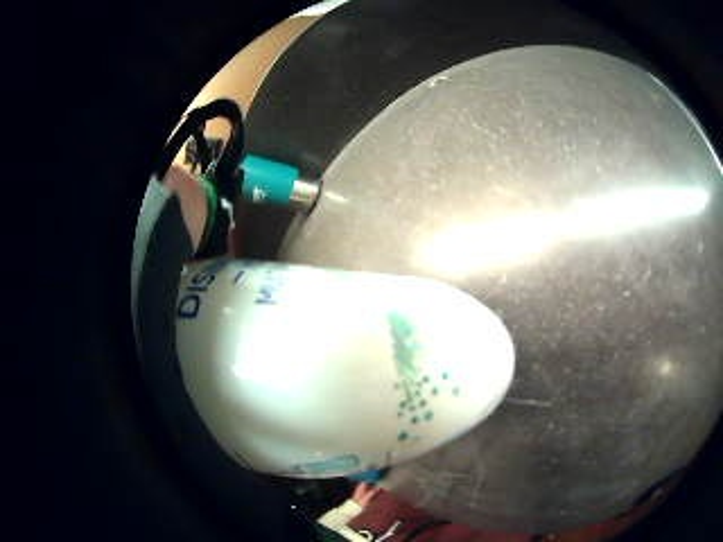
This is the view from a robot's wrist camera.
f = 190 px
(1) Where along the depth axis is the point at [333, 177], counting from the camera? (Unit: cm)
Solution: About 27.0 centimeters.
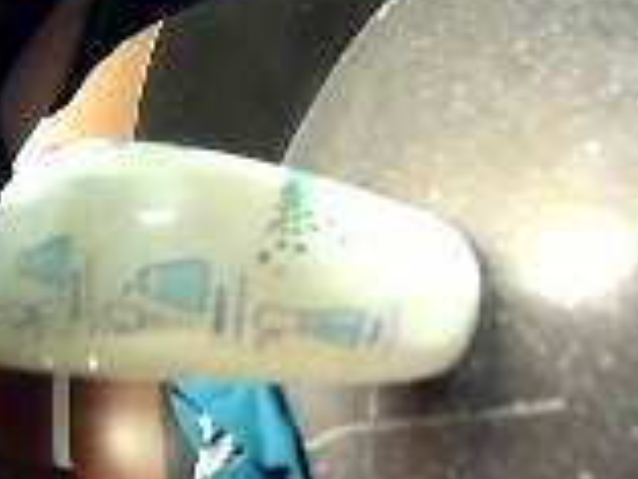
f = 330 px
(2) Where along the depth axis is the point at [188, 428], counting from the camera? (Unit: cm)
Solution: About 28.1 centimeters.
